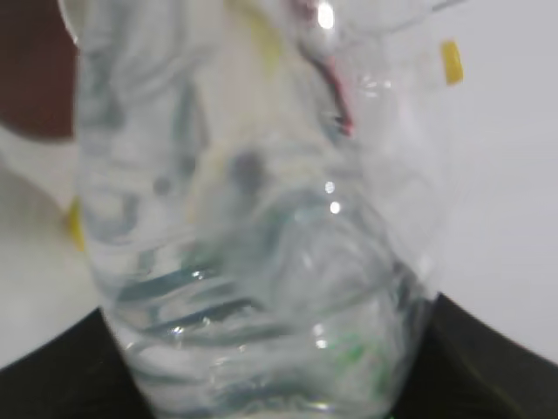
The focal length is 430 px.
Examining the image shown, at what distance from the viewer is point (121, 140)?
27.0 centimetres

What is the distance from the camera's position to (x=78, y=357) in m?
0.071

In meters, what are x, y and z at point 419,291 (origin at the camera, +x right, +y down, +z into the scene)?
(0.031, 0.022, 0.095)

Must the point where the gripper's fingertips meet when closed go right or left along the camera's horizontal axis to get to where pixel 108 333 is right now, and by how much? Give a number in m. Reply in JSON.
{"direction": "left", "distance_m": 0.030}

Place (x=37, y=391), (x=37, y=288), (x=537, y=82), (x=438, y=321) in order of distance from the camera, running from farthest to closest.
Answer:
(x=537, y=82)
(x=37, y=288)
(x=438, y=321)
(x=37, y=391)

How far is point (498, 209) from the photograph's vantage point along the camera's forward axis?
0.329 meters

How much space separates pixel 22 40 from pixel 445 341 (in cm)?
23.8

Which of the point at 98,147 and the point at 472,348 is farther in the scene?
the point at 98,147

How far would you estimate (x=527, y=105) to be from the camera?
0.328 meters

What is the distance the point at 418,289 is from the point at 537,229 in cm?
28.0

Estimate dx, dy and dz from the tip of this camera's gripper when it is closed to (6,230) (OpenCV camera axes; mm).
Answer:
(-149, -5, 114)

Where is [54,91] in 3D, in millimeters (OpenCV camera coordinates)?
(-123, -56, 234)

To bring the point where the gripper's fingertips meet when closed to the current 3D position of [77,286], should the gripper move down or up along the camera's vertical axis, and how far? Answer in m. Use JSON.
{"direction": "down", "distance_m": 0.032}

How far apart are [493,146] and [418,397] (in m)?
0.291

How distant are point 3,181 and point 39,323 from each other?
0.082m

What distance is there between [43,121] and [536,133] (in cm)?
34.0

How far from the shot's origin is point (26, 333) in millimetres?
234

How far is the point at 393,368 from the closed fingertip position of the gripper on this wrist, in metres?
0.038

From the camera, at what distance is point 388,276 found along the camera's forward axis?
10.4 cm

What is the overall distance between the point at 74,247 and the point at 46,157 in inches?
2.28

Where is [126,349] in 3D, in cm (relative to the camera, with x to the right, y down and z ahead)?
(-2.9, 2.9, 8.0)

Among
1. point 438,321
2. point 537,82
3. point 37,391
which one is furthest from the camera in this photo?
point 537,82

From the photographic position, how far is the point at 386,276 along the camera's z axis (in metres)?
0.104

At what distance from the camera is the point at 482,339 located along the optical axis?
3.00 inches

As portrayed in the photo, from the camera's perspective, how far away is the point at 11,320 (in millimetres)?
229

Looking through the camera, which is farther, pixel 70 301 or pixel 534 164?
pixel 534 164

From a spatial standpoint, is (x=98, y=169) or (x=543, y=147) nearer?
(x=98, y=169)
